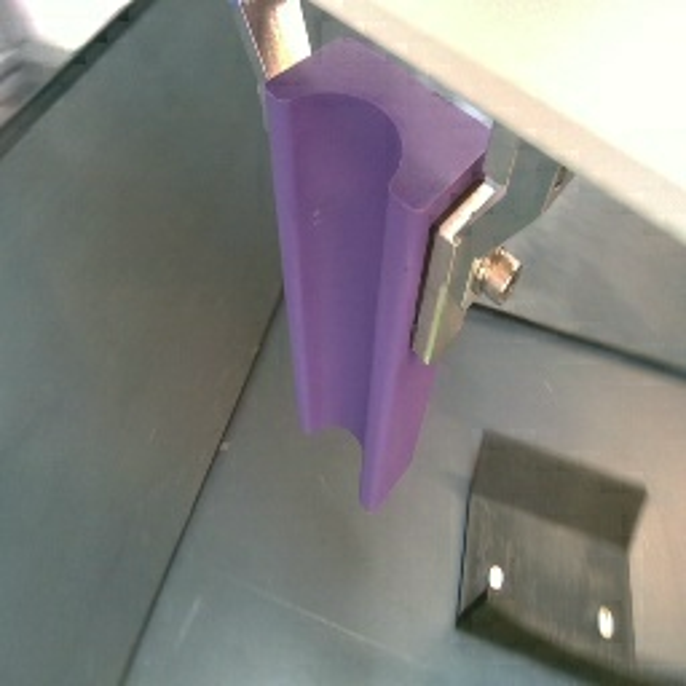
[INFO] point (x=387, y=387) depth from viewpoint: 16.4 centimetres
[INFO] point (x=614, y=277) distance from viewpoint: 38.7 centimetres
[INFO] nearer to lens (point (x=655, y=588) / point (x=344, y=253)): point (x=344, y=253)
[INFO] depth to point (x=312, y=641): 29.2 centimetres
